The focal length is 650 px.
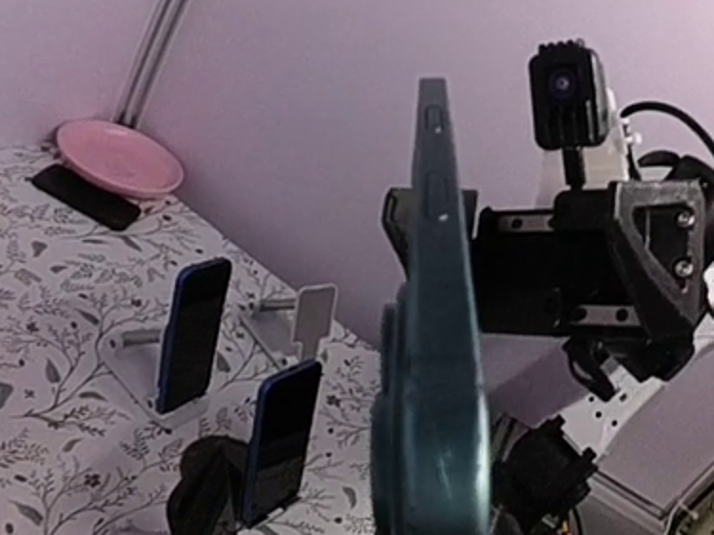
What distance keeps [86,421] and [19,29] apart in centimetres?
49.1

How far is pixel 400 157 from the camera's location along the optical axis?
2.724 ft

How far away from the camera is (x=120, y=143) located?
3.098ft

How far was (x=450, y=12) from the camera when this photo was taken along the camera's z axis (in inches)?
29.67

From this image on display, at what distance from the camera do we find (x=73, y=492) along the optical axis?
1.583 ft

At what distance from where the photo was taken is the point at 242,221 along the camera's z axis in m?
0.960

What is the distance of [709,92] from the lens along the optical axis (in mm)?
650

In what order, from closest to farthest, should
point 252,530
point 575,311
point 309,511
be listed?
point 575,311, point 252,530, point 309,511

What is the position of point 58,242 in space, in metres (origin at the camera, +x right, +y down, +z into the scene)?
(-0.356, -0.024, 0.721)

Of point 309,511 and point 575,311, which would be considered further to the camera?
point 309,511

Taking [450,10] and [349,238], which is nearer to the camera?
[450,10]

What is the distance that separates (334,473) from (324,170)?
416mm

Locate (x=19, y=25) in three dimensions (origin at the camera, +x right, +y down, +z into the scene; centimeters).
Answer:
(-43.1, -28.8, 70.5)

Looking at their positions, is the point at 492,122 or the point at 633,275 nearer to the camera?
the point at 633,275

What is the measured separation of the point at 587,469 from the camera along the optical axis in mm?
578

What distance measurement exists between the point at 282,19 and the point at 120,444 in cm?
59.3

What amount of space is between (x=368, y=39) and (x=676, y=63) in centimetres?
39.0

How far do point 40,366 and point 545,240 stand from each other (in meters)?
0.488

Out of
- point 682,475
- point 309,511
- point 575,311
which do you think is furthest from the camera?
point 682,475

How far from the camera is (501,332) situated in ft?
0.954

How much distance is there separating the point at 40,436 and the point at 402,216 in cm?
42.2

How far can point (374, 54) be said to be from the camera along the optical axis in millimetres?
809

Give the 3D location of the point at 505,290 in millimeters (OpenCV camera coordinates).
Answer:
(70, 11, 304)
